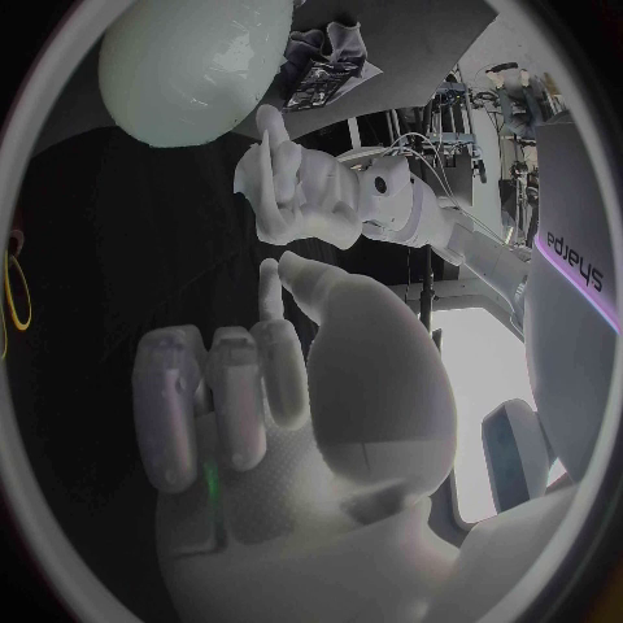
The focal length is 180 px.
Prompt: Looking at this photo, what's the depth of the surface at <156, 295>? Tell me briefly.
Response: The surface at <156, 295> sits about 0.427 meters away.

Prompt: which is nearer, the surface at <312, 117> or the surface at <201, 296>
Tell me briefly.
Response: The surface at <312, 117>, by the look of it.

Prompt: Distance of the surface at <195, 232> from the lens? Tell me briefly.
Response: Roughly 0.552 meters.

Prompt: From this vantage point, how far off is the surface at <430, 300>? Tell me briefly.
Response: That's 0.578 meters.

Prompt: Does the surface at <192, 280> lie beyond 1 meter of the camera?
Response: no

Prompt: How far off is the surface at <219, 269> from whoever took this picture? Tell me briefly.
Response: About 0.674 meters.

